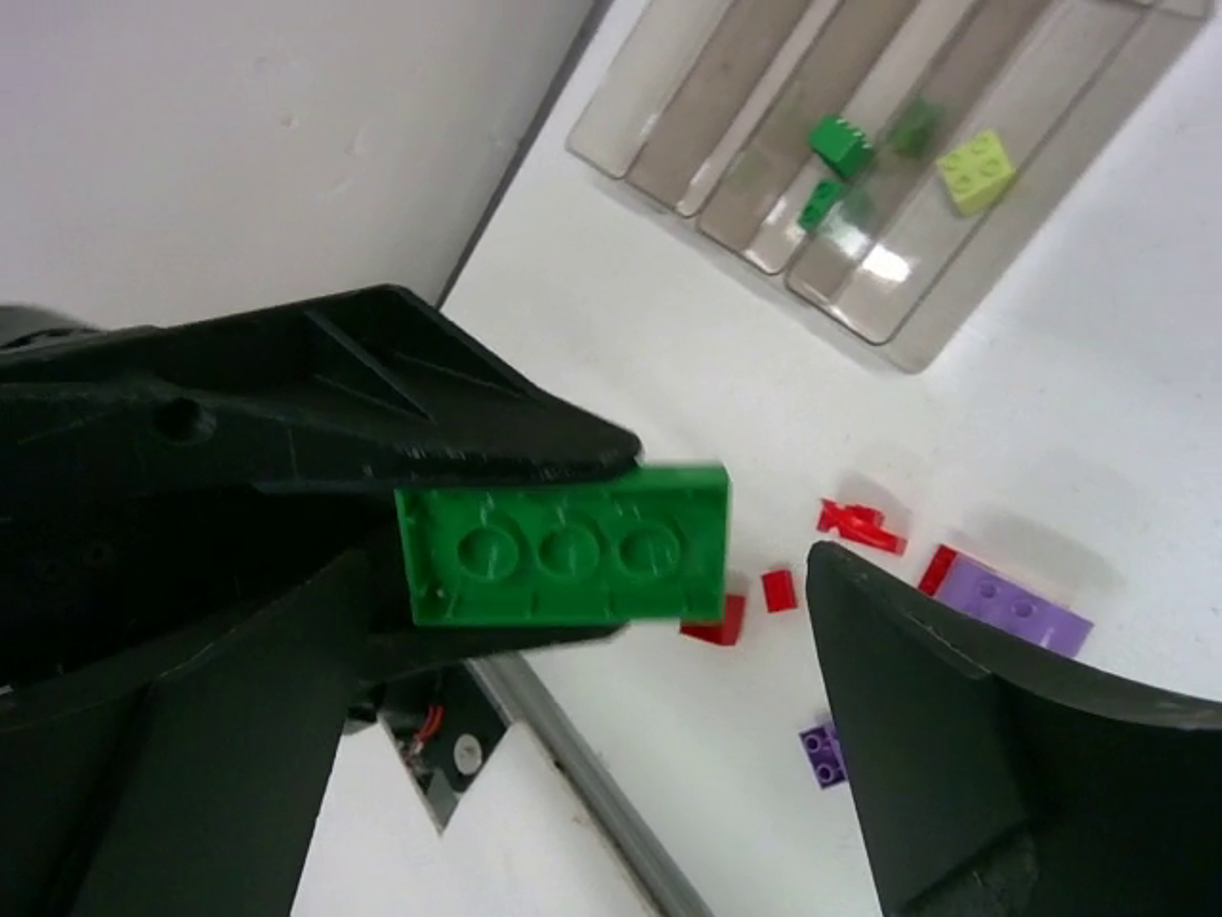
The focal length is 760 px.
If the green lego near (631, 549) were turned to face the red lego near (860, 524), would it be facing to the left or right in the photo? right
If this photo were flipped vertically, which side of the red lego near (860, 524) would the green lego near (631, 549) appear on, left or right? left
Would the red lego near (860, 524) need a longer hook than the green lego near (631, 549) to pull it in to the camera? yes
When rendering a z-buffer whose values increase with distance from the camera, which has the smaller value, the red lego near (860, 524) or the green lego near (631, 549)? the green lego
